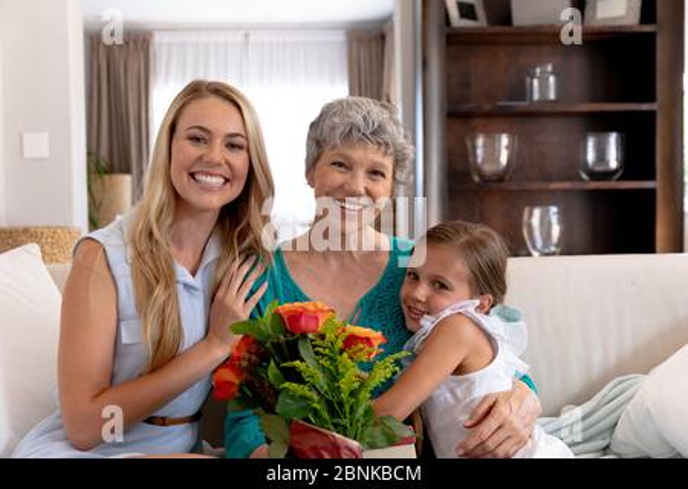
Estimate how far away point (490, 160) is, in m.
2.746
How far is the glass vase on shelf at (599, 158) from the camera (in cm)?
280.7
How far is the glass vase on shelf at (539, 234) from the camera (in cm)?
248.6
